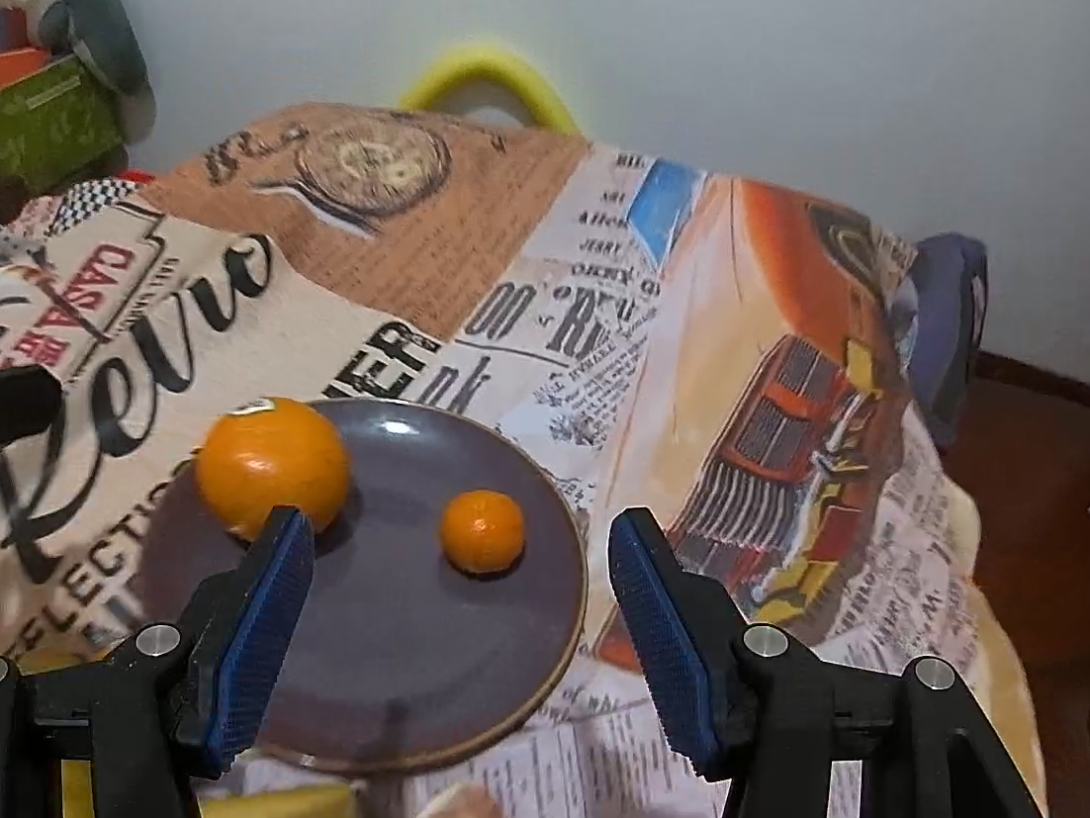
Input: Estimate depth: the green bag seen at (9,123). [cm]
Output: 103.3 cm
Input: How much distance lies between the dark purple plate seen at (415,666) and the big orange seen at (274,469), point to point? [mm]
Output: 98 mm
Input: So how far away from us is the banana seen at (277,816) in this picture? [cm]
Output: 15.6 cm
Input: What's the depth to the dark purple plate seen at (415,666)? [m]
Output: 0.226 m
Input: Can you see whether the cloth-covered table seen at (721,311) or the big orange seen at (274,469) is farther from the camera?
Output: the cloth-covered table
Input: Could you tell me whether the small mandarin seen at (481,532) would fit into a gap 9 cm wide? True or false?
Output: true
